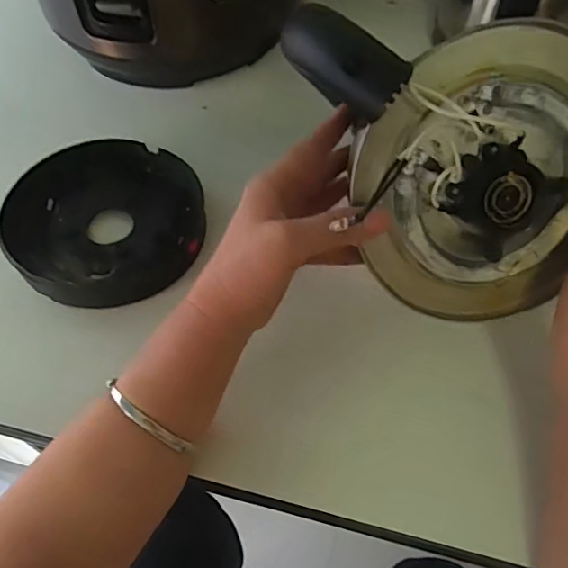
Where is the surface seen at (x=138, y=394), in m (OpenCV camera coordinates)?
(-0.080, 0.062, 0.279)

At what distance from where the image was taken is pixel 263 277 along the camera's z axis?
278 mm

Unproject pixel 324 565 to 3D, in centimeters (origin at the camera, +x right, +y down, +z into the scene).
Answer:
(7.6, 53.7, 91.9)

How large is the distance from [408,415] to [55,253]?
0.292 m

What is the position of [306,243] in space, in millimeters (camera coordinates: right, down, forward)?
(12, -19, 275)

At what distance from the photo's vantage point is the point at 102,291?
388 mm

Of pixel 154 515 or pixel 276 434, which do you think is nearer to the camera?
pixel 154 515

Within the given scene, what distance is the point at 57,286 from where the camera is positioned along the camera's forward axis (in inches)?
14.85

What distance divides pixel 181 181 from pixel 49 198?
111 millimetres

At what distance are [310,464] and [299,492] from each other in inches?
0.76

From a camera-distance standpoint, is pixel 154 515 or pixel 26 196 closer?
pixel 154 515

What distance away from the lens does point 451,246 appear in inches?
12.08

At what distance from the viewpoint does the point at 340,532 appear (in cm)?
96.4

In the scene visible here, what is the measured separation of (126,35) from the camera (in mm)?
499

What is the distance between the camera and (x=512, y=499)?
30.2cm

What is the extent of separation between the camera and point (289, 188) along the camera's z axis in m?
0.300

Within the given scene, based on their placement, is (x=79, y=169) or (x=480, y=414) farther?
(x=79, y=169)

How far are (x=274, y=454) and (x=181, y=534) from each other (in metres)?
0.401

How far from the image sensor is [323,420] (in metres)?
0.343

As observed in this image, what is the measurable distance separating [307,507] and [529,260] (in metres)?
0.204

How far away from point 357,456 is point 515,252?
0.525 ft

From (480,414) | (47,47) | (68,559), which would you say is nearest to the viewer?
(68,559)

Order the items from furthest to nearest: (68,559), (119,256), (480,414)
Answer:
(119,256) → (480,414) → (68,559)
